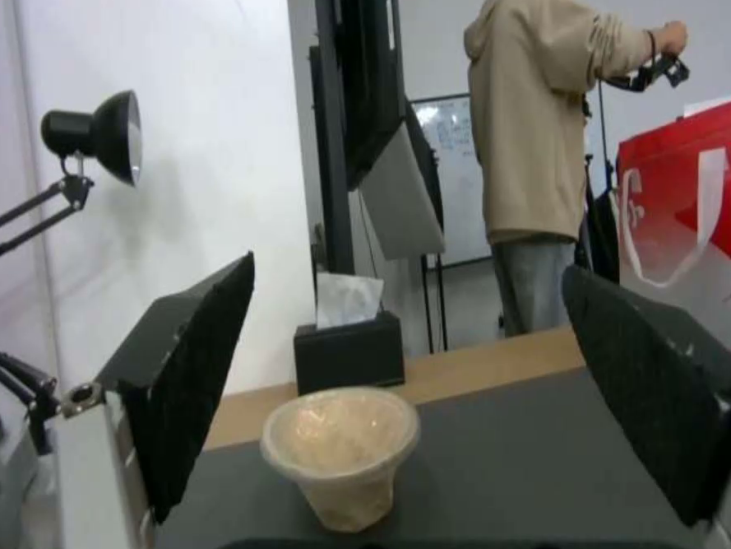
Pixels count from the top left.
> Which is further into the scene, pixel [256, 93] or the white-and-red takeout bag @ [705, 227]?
Pixel [256, 93].
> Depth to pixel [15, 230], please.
Approx. 79.9cm.
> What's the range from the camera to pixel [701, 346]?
Approx. 8.9cm.
